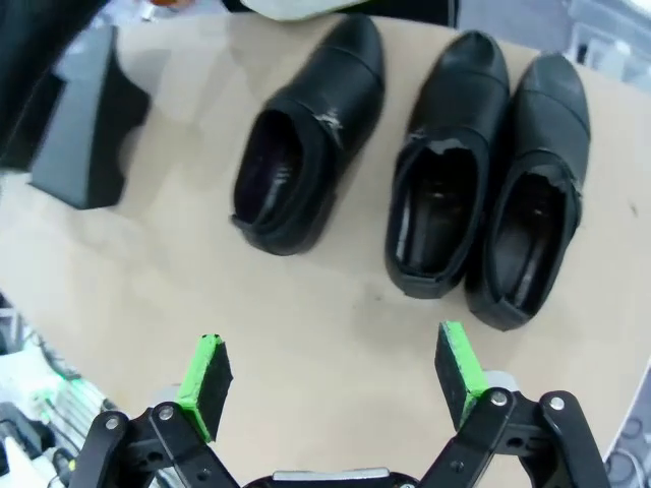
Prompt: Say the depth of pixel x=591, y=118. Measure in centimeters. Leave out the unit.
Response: 28.9

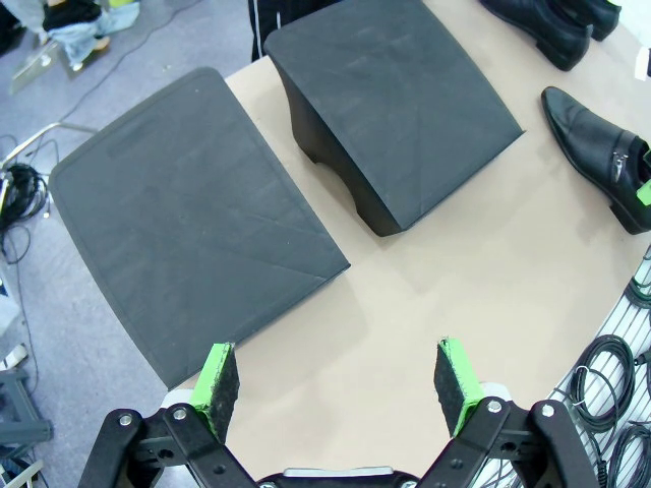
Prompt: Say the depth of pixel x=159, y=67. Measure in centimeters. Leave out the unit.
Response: 147.1

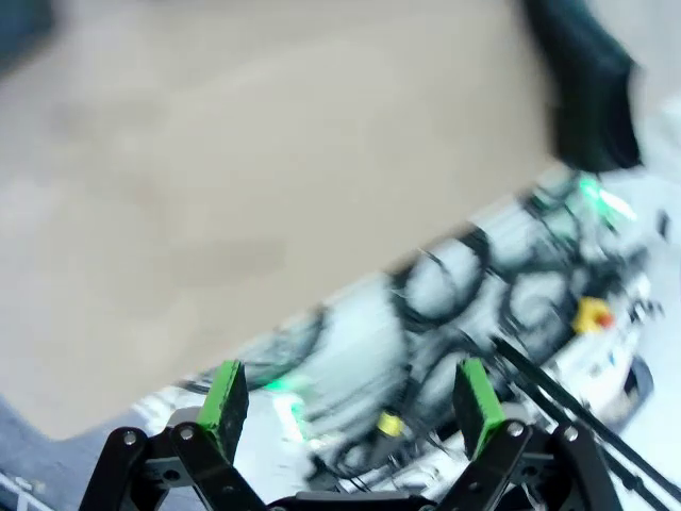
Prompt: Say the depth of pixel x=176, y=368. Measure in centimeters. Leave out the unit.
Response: 30.2

